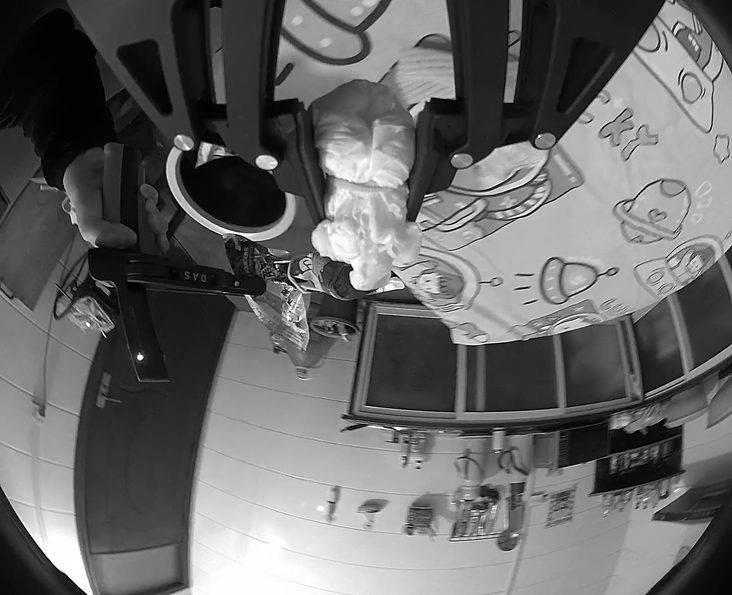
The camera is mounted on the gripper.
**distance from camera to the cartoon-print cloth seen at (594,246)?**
~34.4 centimetres

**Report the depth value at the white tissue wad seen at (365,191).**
~10.2 centimetres

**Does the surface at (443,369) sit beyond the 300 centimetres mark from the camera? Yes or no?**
no

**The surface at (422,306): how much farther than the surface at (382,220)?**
~133.7 centimetres

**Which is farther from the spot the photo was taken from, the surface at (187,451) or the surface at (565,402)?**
the surface at (187,451)

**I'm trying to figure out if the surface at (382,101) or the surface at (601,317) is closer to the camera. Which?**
the surface at (382,101)

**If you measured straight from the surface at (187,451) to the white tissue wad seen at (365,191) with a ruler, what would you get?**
~222.0 centimetres

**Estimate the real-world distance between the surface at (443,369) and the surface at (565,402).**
~70.9 centimetres

